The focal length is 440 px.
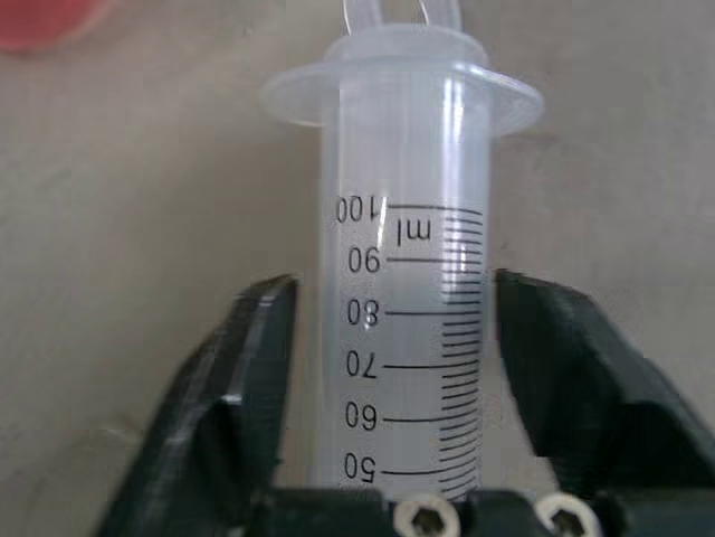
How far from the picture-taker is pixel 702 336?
0.357 ft

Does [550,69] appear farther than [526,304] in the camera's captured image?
Yes

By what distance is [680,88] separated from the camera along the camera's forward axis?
117 millimetres

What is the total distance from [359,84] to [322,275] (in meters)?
0.040

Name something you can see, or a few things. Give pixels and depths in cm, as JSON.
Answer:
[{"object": "barrel", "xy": [408, 326], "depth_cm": 8.9}]

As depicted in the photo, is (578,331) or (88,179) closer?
(578,331)

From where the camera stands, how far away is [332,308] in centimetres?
9.0

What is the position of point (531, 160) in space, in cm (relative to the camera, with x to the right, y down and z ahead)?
(4.8, -2.9, 11.6)

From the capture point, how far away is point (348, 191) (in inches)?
3.57

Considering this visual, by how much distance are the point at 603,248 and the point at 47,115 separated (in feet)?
0.515

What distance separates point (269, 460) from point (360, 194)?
52 millimetres

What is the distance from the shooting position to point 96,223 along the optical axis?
11.9 cm

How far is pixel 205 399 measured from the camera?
2.39 inches

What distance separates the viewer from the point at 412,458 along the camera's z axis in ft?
0.293

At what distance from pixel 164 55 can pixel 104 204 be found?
0.045 meters

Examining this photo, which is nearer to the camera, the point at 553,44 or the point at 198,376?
the point at 198,376

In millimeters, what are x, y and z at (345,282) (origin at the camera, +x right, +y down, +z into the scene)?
(-1, 3, 90)

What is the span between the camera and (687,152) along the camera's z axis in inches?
4.52
